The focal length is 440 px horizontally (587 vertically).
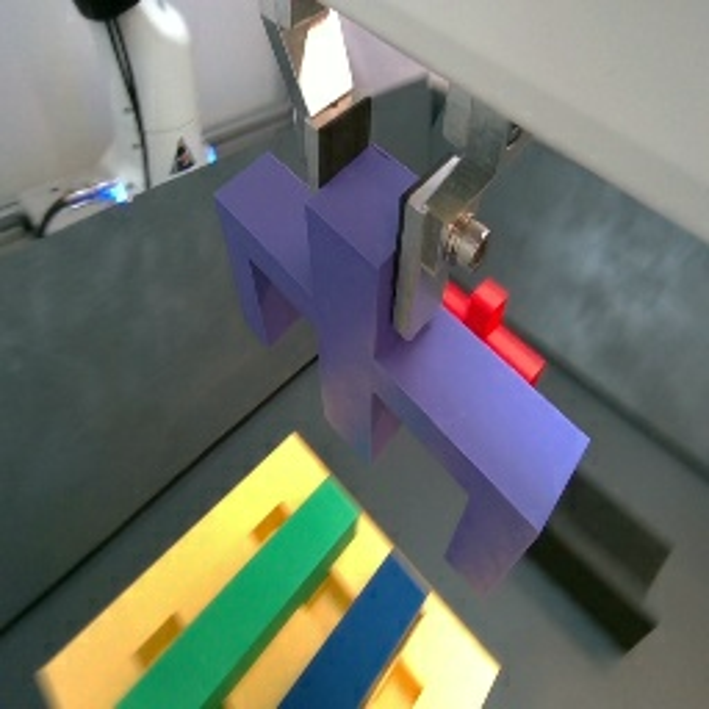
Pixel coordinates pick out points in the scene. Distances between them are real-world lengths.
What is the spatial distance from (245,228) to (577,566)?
37.8cm

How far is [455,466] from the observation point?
0.453 feet

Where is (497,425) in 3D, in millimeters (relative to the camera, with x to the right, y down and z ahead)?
(47, 16, 136)

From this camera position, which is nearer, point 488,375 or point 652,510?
point 488,375

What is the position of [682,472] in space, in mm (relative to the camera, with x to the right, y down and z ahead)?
(402, 103, 513)

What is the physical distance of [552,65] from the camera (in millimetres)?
61

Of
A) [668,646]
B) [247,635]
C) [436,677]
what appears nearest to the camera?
[247,635]

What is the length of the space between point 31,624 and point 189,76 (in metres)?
0.474

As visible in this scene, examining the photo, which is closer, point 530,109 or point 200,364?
point 530,109

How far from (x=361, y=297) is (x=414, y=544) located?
341 mm

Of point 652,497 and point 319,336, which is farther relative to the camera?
point 652,497

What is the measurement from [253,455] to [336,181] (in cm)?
36.9

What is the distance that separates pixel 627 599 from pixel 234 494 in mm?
345

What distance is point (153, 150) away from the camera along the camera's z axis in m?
0.556

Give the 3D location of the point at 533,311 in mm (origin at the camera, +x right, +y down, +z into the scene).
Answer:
(265, -49, 613)

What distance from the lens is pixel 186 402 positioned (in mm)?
447

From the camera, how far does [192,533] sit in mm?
358

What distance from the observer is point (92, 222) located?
403 mm

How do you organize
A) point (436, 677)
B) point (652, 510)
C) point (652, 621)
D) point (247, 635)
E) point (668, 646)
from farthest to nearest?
point (652, 510) > point (668, 646) > point (652, 621) > point (436, 677) > point (247, 635)

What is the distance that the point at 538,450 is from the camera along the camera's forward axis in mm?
132

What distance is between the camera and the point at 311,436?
0.491 m

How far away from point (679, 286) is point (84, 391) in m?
0.681

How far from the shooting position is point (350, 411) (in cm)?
18.3
